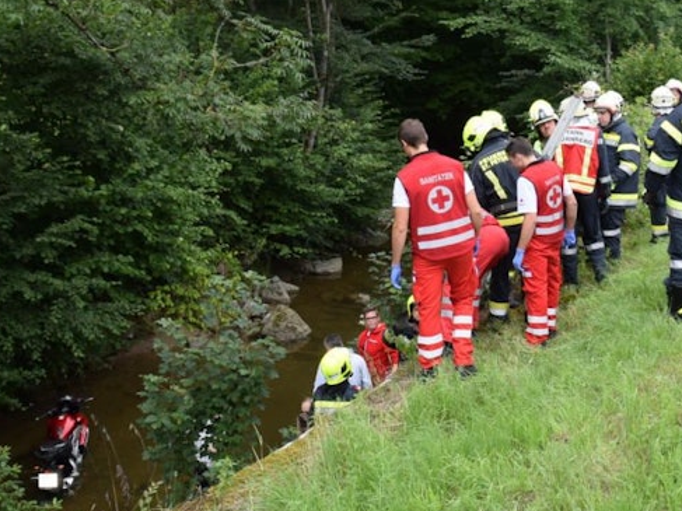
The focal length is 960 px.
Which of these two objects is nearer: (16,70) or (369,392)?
(369,392)

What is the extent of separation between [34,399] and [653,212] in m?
8.37

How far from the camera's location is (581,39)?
76.1 ft

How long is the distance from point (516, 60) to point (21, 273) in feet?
63.8

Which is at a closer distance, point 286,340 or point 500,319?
point 500,319

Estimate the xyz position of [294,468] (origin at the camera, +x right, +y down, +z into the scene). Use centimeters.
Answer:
(-26, 122, 556)

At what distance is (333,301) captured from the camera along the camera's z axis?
18.4m

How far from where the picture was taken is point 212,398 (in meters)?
7.04

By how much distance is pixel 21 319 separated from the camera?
39.0ft

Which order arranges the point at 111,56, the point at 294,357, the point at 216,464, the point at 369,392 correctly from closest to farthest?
the point at 216,464
the point at 369,392
the point at 111,56
the point at 294,357

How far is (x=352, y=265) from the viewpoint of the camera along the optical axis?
21122 mm

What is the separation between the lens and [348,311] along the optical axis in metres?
17.7

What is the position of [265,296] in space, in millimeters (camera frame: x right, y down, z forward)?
(-1361, 738, 17678)

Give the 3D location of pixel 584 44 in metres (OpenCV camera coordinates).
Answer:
(6.04, -5.24, 23.41)

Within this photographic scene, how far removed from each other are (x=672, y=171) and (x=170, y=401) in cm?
406

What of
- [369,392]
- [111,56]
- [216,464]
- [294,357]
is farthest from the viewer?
[294,357]

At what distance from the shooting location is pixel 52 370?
13124mm

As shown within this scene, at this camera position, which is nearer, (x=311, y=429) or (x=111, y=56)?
(x=311, y=429)

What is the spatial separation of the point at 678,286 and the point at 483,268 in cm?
152

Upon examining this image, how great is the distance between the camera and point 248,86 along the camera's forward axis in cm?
1818

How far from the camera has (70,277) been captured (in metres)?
12.3

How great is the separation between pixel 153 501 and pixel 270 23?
14.5 meters

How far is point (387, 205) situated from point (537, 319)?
591 inches
